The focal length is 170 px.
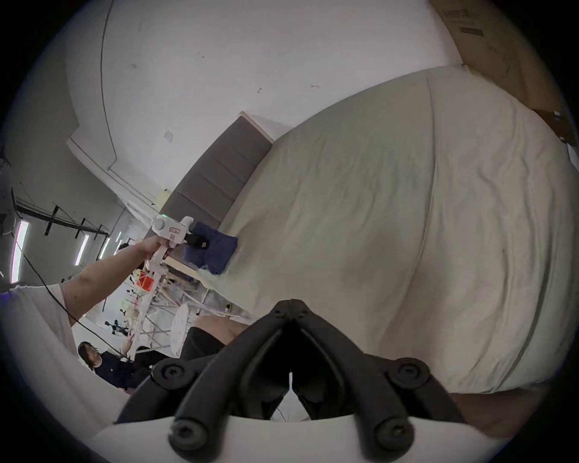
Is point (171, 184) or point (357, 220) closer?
point (357, 220)

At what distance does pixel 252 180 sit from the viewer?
3.393ft

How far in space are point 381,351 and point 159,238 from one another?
67.4 centimetres

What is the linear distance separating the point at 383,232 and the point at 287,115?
3.924ft

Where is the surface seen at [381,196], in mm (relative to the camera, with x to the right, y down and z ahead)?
(183, -69, 304)

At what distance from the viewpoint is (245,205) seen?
0.849 m

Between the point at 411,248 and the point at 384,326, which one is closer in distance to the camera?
the point at 384,326

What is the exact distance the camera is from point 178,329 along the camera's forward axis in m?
0.716

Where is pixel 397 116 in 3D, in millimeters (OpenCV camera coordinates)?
(341, -366, 392)

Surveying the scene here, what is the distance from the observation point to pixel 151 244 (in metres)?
0.469

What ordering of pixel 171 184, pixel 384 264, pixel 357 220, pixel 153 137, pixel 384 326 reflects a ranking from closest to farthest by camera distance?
pixel 384 326 < pixel 384 264 < pixel 357 220 < pixel 153 137 < pixel 171 184

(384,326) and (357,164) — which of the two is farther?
(357,164)

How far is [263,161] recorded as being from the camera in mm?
1147

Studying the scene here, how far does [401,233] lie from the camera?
0.783 ft

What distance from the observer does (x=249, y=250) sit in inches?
21.90

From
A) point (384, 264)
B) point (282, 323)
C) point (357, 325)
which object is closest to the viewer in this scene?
point (282, 323)

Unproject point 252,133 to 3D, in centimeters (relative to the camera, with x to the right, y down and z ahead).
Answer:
(-28.6, -76.3, 117.9)

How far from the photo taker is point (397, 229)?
0.247m

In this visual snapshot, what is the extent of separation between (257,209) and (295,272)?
0.409 meters

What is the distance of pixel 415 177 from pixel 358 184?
0.435 feet

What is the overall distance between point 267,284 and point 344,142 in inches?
19.85

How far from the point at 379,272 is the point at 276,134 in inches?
53.97

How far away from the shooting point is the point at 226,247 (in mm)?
635
